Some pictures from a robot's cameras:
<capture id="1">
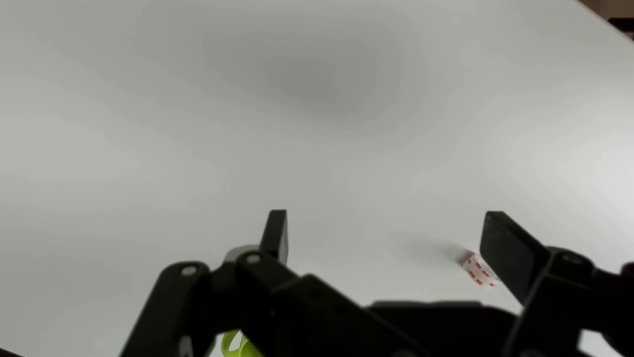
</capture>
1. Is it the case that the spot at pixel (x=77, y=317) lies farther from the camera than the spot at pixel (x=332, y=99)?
Yes
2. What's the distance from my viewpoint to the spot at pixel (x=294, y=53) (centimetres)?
Around 36.4 centimetres
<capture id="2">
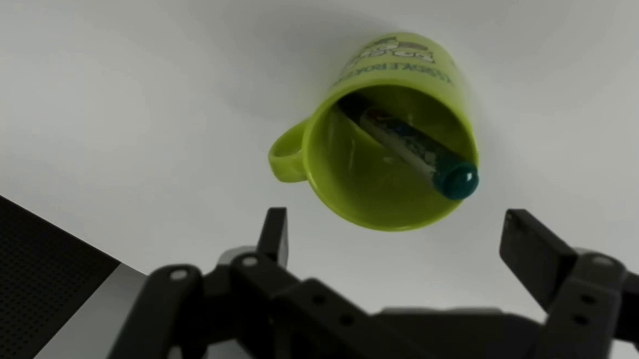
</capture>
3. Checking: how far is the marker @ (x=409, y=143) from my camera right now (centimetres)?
Around 20.1 centimetres
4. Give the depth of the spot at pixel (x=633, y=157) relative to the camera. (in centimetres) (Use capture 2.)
Around 25.6 centimetres
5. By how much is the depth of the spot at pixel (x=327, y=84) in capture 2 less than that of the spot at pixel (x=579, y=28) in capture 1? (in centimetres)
6.5 centimetres
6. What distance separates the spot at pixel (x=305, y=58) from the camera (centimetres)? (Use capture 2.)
Around 27.2 centimetres
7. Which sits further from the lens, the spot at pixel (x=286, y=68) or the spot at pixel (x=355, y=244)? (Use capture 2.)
The spot at pixel (x=355, y=244)
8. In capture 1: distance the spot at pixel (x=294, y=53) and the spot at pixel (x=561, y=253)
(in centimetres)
Around 30.6 centimetres
